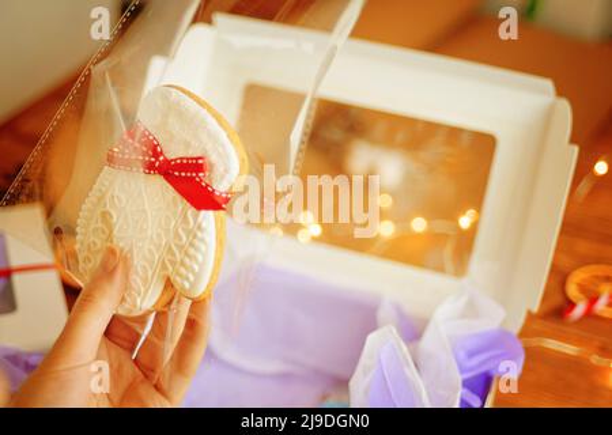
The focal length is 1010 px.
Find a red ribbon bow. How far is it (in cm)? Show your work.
Pixel: (169, 169)
Opposite edges: (120, 140), (226, 203)
Size in the image = √((226 - 120)² + (203 - 140)²) = 123 px
Real size ≈ 5.8 cm
Depth = focal length · real size / size in the image = 1010 · 5.8 / 123 = 47.6 cm
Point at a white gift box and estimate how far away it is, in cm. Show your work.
Pixel: (415, 97)
Opposite edges: (182, 44), (558, 231)
Size in the image = √((558 - 182)² + (231 - 44)²) = 420 px
Real size ≈ 24.7 cm
Depth = focal length · real size / size in the image = 1010 · 24.7 / 420 = 59.4 cm
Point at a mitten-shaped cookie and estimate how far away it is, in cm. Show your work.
Pixel: (163, 199)
Opposite edges: (133, 313), (191, 95)
Size in the image = √((191 - 133)² + (313 - 95)²) = 226 px
Real size ≈ 10.6 cm
Depth = focal length · real size / size in the image = 1010 · 10.6 / 226 = 47.4 cm
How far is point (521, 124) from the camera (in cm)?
58.5
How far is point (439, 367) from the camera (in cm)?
58.2
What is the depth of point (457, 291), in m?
0.608
